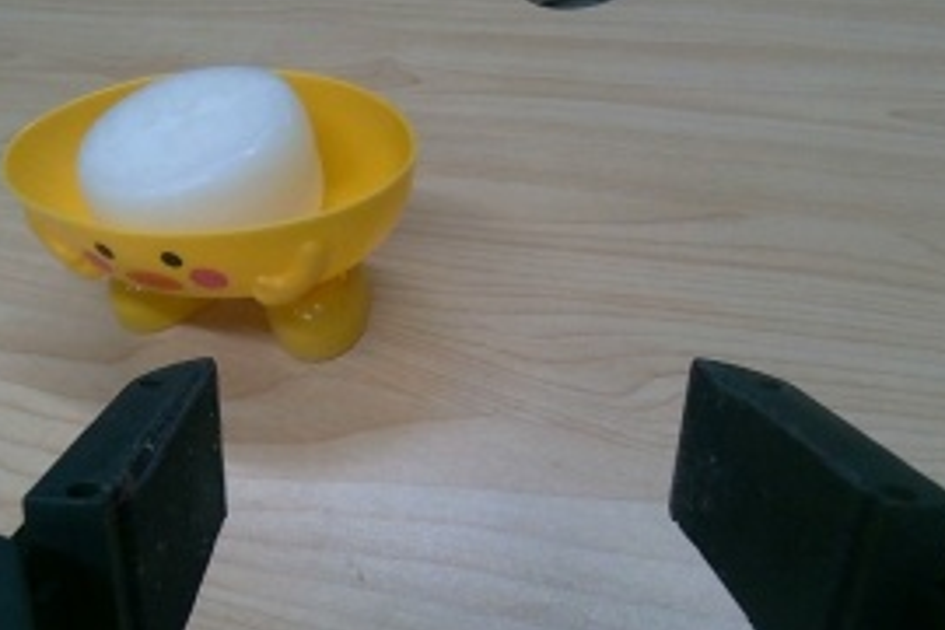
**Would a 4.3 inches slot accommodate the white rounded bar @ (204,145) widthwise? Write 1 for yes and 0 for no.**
1

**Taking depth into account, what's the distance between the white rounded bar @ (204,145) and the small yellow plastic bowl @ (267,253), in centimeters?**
Around 3.4 centimeters.

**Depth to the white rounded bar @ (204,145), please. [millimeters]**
193 millimeters, roughly.

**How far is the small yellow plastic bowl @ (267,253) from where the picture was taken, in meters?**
Depth: 0.187 meters.

